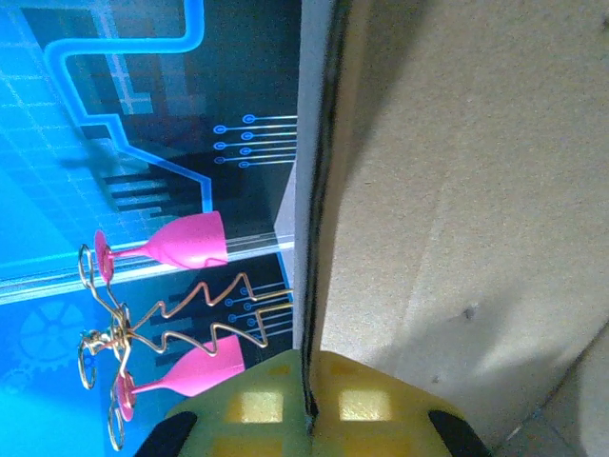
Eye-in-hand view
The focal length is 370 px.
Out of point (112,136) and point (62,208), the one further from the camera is point (62,208).
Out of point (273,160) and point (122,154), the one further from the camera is point (273,160).
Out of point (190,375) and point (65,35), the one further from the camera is point (190,375).
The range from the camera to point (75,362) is seventy-three centimetres.
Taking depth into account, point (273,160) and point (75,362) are fifty-six centimetres apart.
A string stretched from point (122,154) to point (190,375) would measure thirty-two centimetres.
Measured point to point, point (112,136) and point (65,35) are fifteen centimetres apart.
